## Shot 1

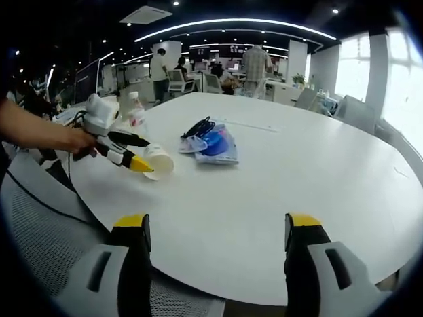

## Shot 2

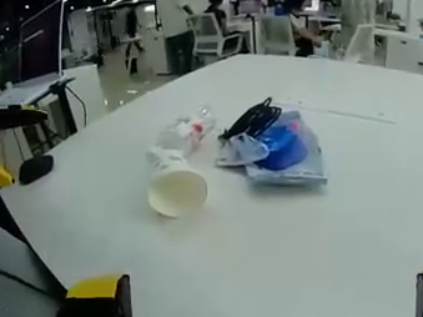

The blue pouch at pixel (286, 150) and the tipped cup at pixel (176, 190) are 17.3 cm apart.
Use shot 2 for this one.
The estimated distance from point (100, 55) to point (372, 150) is 633.4 cm.
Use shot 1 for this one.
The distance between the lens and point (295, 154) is 40.0 cm.
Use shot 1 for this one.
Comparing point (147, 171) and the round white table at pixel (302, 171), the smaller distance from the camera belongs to point (147, 171).
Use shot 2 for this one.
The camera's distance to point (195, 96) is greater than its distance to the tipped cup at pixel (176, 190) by 41.0 cm.
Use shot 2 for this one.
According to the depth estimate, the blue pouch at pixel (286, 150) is 38.3 cm from the camera.
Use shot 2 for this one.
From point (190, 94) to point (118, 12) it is 604.2 cm.
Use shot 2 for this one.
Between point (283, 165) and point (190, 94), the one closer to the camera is point (283, 165).
